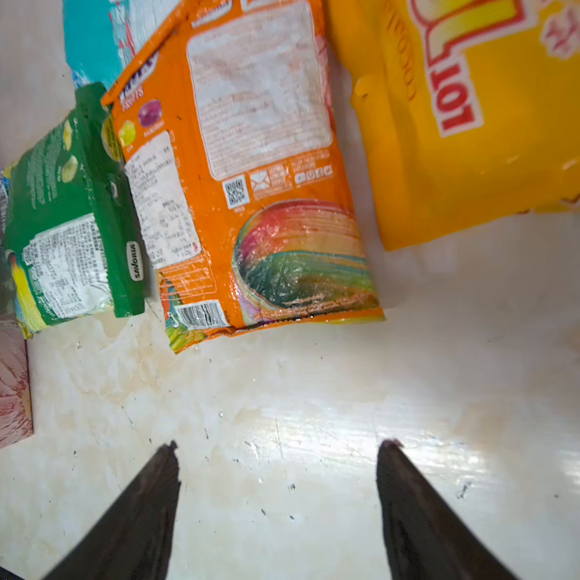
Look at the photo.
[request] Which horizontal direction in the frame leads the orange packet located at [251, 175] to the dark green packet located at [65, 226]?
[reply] Left.
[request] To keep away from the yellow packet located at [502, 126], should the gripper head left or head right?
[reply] Left.
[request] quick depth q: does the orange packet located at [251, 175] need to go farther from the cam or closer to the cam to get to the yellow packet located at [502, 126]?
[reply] Closer.
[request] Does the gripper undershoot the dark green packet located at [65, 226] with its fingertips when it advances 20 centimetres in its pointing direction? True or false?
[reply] False.
